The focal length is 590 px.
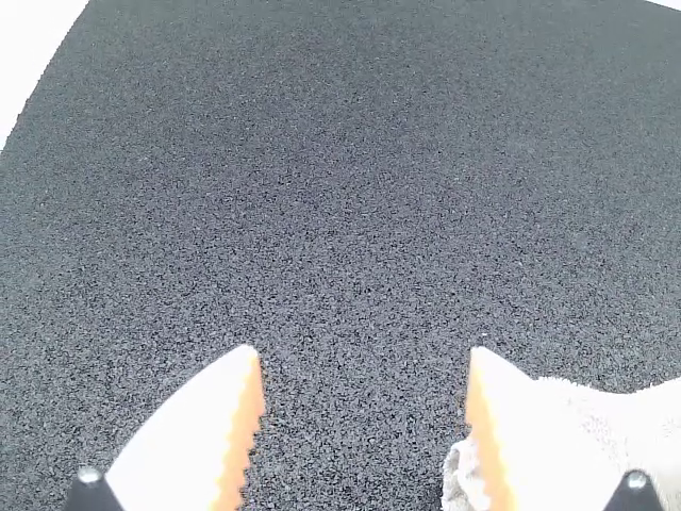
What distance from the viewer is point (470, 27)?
0.528m

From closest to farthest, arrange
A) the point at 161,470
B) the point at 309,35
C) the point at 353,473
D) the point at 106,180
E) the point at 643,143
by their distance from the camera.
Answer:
the point at 161,470, the point at 353,473, the point at 106,180, the point at 643,143, the point at 309,35

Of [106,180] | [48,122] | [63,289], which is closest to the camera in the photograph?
[63,289]

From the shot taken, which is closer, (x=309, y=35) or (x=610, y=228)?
(x=610, y=228)

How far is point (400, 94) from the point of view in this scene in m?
0.432

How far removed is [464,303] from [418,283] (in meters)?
0.027

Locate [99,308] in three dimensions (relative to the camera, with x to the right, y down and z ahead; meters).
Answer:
(-0.145, 0.023, 0.281)

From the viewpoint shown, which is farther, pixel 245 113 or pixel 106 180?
pixel 245 113

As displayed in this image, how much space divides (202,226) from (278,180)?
5.8 centimetres

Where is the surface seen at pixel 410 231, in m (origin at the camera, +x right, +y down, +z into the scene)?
(0.022, -0.020, 0.337)

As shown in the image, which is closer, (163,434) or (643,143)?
(163,434)

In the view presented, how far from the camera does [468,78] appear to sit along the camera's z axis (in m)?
0.459

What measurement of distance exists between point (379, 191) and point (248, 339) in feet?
0.424

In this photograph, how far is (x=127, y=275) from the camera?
0.297 m

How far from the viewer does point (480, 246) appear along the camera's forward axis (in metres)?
0.335

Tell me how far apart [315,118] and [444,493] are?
10.83 inches

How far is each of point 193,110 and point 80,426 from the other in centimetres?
24.9

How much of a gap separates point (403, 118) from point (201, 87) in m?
0.158

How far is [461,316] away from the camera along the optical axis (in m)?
0.301

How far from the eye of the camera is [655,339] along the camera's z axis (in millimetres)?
303

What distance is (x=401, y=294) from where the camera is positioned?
0.307 meters

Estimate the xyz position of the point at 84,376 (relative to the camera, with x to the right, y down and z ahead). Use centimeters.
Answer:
(-14.2, 5.5, 25.4)

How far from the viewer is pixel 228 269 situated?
0.307 m
